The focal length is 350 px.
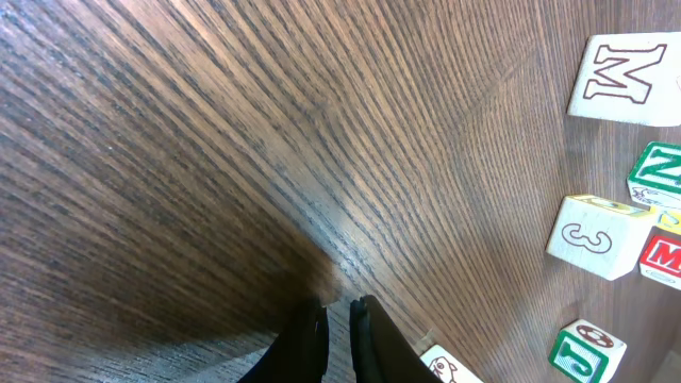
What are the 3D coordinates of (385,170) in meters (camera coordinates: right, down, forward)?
(0.012, -0.006, 0.096)

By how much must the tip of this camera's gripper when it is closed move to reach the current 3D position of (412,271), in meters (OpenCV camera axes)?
(0.025, -0.007, 0.022)

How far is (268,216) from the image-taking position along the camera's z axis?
0.08 meters

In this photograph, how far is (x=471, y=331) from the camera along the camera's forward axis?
15.8 centimetres

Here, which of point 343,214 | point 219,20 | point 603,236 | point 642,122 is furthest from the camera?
point 603,236

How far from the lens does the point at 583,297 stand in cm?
24.0

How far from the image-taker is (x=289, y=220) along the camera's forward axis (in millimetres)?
83

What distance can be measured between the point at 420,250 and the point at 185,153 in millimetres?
80

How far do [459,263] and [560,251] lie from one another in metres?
0.07

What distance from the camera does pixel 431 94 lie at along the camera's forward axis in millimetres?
96

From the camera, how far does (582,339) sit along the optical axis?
8.85 inches

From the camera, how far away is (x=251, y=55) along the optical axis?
6.6cm

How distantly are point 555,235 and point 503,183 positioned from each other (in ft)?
0.20

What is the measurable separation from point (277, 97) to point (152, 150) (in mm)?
26

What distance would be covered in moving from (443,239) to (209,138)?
86 mm

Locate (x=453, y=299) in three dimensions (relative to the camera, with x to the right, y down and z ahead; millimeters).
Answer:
(45, 43, 139)

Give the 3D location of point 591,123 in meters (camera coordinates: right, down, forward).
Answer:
(0.115, -0.032, 0.158)

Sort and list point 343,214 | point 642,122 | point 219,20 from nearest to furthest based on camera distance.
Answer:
point 219,20
point 343,214
point 642,122

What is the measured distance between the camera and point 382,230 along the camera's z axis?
0.336 ft

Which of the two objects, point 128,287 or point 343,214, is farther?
point 343,214

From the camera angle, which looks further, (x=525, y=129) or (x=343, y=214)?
(x=525, y=129)

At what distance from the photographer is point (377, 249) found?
0.10m

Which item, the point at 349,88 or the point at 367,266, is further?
the point at 367,266

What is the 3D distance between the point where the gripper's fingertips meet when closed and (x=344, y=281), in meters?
0.01

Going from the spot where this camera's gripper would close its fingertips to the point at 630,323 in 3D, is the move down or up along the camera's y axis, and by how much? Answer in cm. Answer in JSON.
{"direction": "down", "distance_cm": 10.8}

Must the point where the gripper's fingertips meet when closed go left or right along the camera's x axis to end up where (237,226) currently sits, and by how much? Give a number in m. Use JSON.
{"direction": "left", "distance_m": 0.022}
